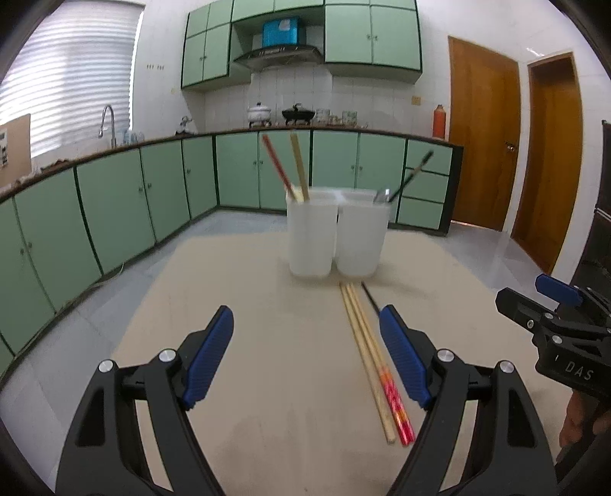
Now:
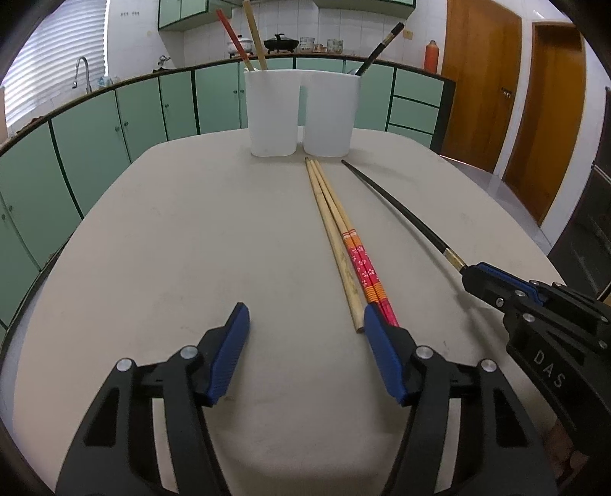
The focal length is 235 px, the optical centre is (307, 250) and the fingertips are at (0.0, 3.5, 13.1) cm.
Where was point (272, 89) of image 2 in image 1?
[312, 219]
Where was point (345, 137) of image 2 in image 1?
[375, 259]
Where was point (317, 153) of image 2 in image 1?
[349, 273]
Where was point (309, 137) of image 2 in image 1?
[343, 259]
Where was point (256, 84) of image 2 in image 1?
[298, 214]
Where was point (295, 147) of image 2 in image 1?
[330, 266]
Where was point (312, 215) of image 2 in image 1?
[350, 349]
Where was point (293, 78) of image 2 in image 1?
[331, 209]
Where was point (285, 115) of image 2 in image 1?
[322, 240]
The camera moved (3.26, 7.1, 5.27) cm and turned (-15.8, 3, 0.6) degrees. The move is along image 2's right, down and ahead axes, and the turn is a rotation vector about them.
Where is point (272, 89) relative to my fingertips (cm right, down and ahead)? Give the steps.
Match in image 1: (312, 219)
Lens distortion: too large to triangulate
Depth: about 23.4 cm
Right of the camera: about -4.3 cm
Down from the camera: about -19.4 cm
Offset = (right, down, depth) - fingertips = (-4.3, -19.4, 23.4) - (0.0, 3.5, 13.1) = (-4.3, -22.9, 10.3) cm
Is that point where the fingertips would close? no
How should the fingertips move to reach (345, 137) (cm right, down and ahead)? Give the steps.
Match in image 1: (375, 259)
Lens distortion: too large to triangulate
Depth: about 29.8 cm
Right of the camera: about 5.3 cm
Down from the camera: about -15.6 cm
Offset = (right, down, depth) - fingertips = (5.3, -15.6, 29.8) - (0.0, 3.5, 13.1) = (5.3, -19.1, 16.7) cm
Is that point where the fingertips would close? no
